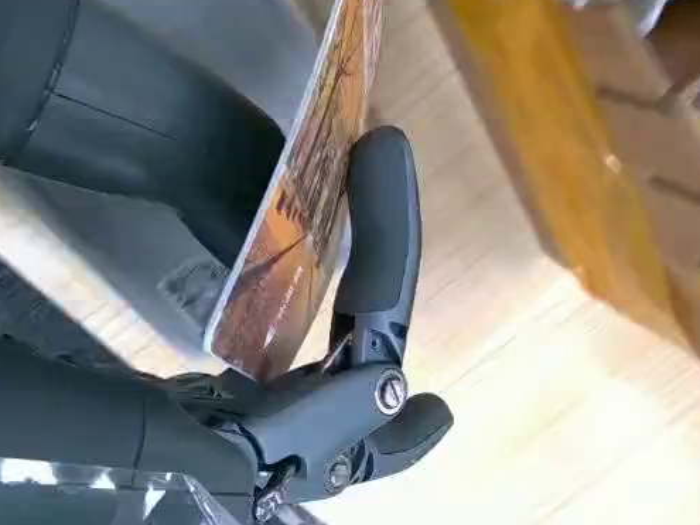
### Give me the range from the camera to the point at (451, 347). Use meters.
0.269

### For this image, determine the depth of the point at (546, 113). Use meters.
0.182

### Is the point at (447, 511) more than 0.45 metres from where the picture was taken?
No.

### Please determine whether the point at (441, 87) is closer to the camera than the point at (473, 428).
Yes.

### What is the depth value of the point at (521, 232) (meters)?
0.255

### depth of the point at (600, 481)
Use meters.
0.362

